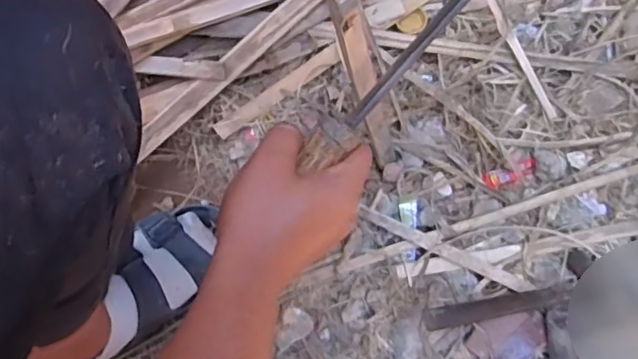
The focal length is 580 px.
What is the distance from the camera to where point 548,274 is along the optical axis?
0.67 m

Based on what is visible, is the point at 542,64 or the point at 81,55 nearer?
the point at 81,55

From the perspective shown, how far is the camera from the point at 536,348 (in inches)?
24.75

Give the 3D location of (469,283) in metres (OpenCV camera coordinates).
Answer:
(0.172, 0.119, 0.657)

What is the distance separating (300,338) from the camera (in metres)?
0.65

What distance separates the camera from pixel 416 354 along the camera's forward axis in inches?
25.12

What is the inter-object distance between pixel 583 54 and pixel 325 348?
1.553 ft

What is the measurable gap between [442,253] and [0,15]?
1.637ft

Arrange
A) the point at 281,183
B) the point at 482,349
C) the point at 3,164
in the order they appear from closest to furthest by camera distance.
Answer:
the point at 3,164 < the point at 281,183 < the point at 482,349

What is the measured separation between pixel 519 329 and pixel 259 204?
1.339 ft

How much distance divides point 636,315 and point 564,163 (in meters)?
0.19

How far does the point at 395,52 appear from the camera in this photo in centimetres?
71.7

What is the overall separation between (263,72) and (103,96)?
0.38 metres

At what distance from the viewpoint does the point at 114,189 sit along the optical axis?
0.36 m

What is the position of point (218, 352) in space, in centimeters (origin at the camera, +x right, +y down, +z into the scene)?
(-5.5, 9.4, 31.5)

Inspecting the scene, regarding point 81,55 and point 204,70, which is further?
point 204,70

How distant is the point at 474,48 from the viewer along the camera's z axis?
0.70 meters

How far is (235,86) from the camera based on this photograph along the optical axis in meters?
0.69

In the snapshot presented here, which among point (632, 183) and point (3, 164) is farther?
point (632, 183)

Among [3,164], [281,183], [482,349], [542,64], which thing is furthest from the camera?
[542,64]

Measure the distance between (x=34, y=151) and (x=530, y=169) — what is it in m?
0.57

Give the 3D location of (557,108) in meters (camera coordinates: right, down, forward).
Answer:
(0.292, -0.087, 0.704)

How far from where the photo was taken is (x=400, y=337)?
0.64m
